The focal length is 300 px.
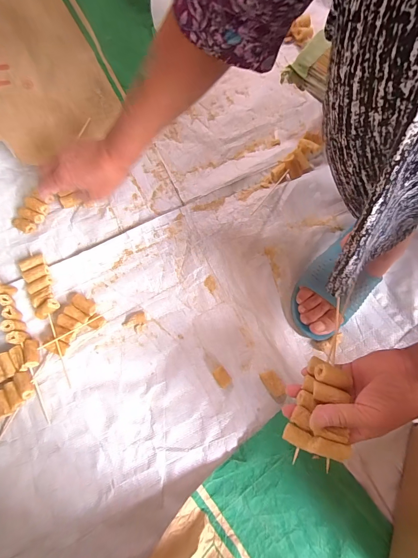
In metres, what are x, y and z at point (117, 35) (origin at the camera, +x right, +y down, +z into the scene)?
(-0.168, -0.448, 0.551)

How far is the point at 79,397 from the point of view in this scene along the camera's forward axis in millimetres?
438

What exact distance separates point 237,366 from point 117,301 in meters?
0.214

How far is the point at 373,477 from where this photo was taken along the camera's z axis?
41.2 centimetres

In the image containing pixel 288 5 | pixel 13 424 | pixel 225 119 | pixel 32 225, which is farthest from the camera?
pixel 225 119

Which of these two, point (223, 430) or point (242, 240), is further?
point (242, 240)

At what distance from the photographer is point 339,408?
1.007ft

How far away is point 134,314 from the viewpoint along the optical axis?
0.469m

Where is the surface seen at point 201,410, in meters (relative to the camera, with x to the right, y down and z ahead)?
(-0.011, 0.190, 0.434)

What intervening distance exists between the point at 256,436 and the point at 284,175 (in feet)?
1.357

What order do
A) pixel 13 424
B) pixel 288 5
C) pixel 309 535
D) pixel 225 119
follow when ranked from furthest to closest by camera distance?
pixel 225 119 > pixel 13 424 > pixel 309 535 > pixel 288 5

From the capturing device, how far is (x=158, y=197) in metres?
0.530

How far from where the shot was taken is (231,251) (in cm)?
49.0

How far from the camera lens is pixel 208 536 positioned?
368 millimetres

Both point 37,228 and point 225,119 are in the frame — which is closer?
point 37,228

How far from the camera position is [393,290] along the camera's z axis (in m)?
0.481

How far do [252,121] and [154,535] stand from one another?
2.223 ft

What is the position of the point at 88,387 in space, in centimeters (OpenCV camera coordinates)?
(-17.8, 16.0, 44.2)

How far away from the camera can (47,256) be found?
499mm

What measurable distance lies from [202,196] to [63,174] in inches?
8.66

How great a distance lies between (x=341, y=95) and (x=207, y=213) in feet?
1.117

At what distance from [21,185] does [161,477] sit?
54.0cm

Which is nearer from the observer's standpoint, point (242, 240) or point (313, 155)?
point (242, 240)
